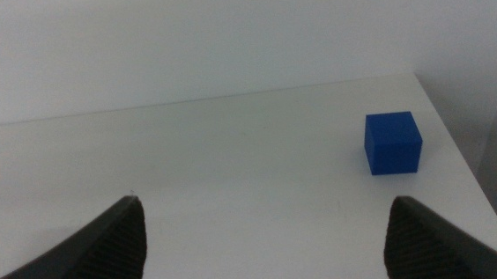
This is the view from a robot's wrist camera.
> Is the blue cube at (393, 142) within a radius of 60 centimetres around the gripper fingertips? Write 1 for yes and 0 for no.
1
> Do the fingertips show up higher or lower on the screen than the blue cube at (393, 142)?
lower
